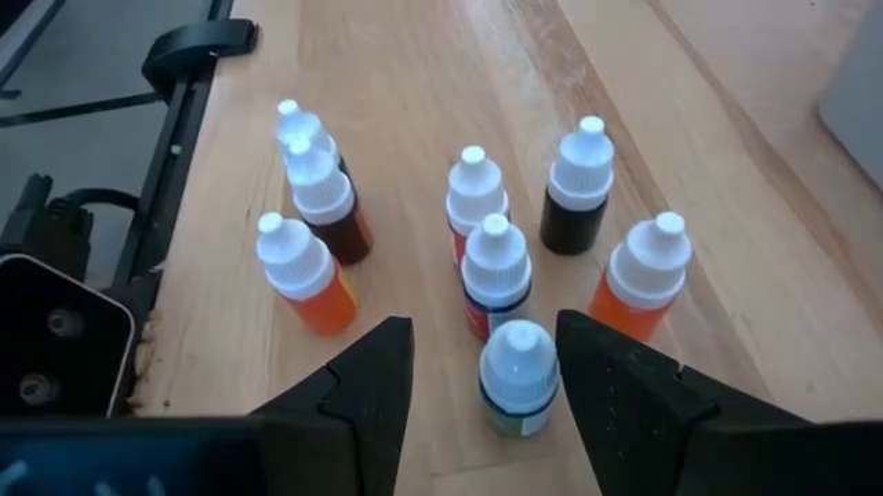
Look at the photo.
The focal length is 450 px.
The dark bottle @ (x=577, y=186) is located 0.047 metres from the end effector's fingertips.
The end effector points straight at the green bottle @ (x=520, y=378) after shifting 0.007 metres to the right and 0.007 metres down.
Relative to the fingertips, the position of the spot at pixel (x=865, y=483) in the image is lower.
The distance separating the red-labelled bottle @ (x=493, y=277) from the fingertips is 0.012 metres.
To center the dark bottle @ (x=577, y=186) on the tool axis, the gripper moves 0.026 metres to the right and 0.029 metres up.
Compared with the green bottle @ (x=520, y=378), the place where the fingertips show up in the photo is higher.
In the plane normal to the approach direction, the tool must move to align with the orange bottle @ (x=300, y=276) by 0.048 metres to the left and 0.008 metres up.
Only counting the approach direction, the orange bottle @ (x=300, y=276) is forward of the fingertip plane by 0.011 metres.
